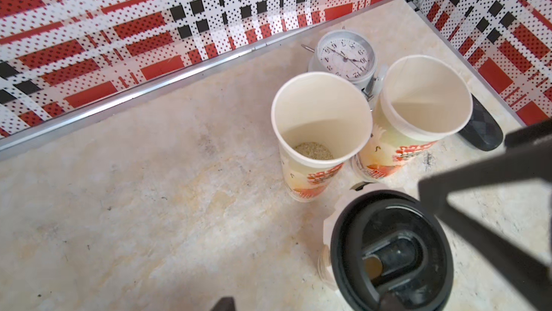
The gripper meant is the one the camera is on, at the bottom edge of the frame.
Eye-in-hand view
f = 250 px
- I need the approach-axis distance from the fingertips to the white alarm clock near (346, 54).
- Roughly 39.4 centimeters.
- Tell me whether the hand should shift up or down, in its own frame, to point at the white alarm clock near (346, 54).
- Up.
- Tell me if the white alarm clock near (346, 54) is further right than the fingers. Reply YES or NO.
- YES.
